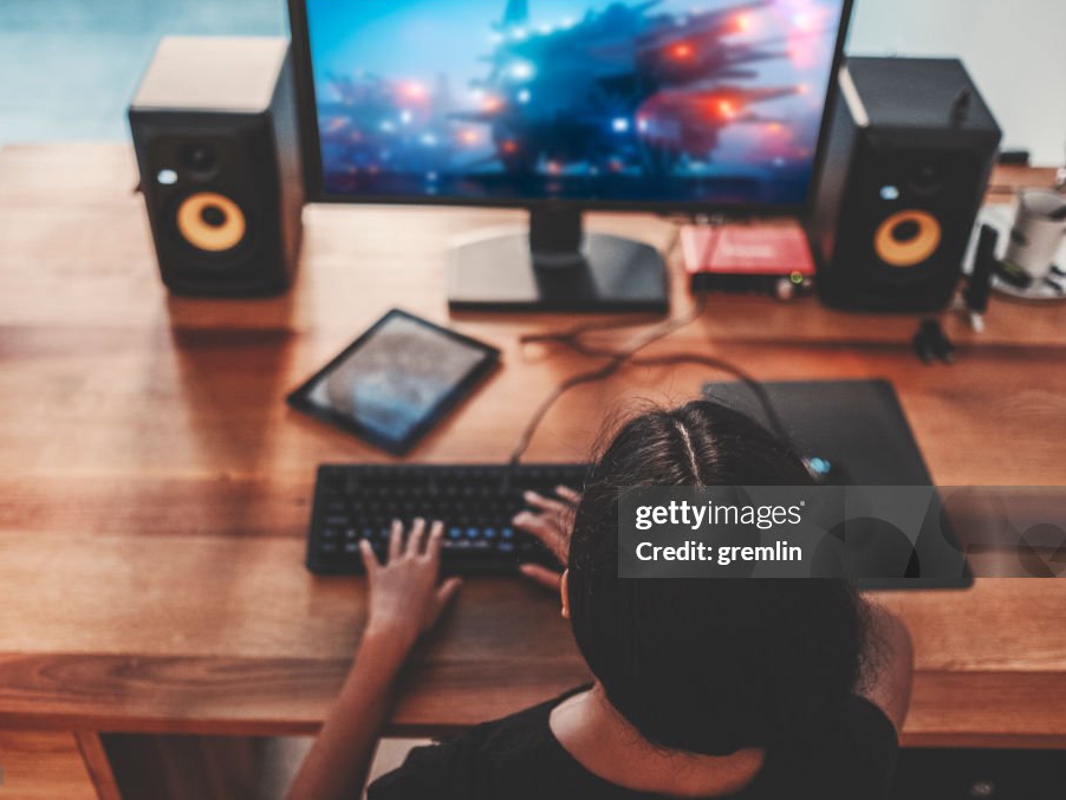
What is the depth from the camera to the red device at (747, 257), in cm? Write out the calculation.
Edge pixels: (681, 260), (814, 260)
Physical size parallel to the image plane ≈ 17.6 cm
Size in pixels = 814 − 681 = 133 px
Focal length ≈ 1070 px
Depth = focal length × physical size / size in pixels = 1070 × 17.6 / 133 = 141.6 cm
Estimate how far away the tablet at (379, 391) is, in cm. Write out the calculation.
Edge pixels: (287, 400), (498, 351)
Physical size parallel to the image plane ≈ 26.0 cm
Size in pixels = √((498 − 287)² + (400 − 351)²) = 217 px
Depth = focal length × physical size / size in pixels = 1070 × 26.0 / 217 = 128.2 cm
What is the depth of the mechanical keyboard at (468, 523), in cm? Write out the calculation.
Edge pixels: (312, 490), (581, 488)
Physical size parallel to the image plane ≈ 28.4 cm
Size in pixels = √((581 − 312)² + (490 − 488)²) = 269 px
Depth = focal length × physical size / size in pixels = 1070 × 28.4 / 269 = 113.0 cm
